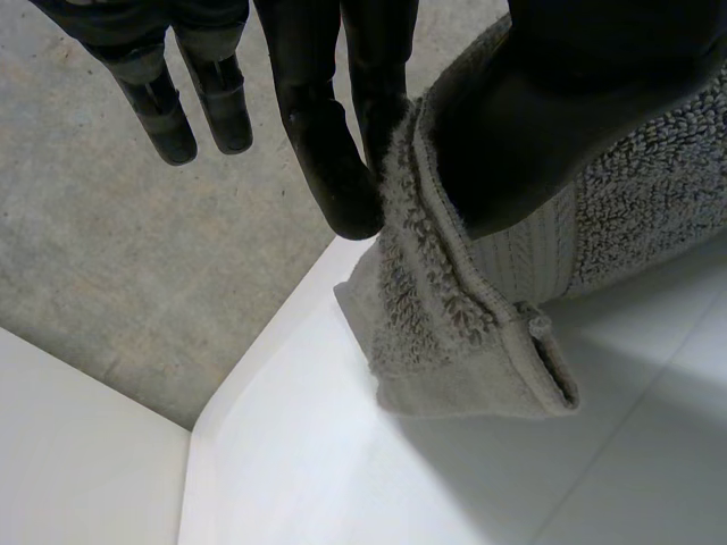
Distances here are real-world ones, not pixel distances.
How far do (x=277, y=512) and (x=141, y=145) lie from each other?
0.49 m

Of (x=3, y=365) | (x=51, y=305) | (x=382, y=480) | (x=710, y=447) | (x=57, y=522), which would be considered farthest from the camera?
(x=51, y=305)

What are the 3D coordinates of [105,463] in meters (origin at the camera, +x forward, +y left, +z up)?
(0.455, 0.267, -0.193)

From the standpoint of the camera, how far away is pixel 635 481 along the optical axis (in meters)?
0.14

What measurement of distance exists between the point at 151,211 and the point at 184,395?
0.27 meters

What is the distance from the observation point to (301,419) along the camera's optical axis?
1.173ft

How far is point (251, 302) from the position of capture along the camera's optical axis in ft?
2.15

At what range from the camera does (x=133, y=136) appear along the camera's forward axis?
57.3 cm

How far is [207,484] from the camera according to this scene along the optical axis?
0.45 meters

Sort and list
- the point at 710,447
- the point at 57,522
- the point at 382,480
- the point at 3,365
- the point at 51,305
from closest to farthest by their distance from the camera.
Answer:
the point at 710,447, the point at 382,480, the point at 57,522, the point at 3,365, the point at 51,305

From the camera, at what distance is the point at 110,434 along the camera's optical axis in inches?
19.96

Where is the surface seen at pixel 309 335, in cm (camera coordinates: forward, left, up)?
(47.0, 5.8, -6.2)

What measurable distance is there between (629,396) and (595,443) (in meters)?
0.02

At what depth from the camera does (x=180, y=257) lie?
0.61 m

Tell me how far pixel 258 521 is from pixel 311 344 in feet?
0.57

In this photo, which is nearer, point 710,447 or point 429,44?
point 710,447

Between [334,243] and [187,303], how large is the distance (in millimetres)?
224

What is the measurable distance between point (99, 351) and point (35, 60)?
0.37 meters

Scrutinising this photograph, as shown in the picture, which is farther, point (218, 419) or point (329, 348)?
point (218, 419)

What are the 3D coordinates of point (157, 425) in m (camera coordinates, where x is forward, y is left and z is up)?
(0.597, 0.279, -0.201)

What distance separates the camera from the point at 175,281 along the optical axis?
24.33 inches

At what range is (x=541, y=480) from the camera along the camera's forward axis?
0.525ft
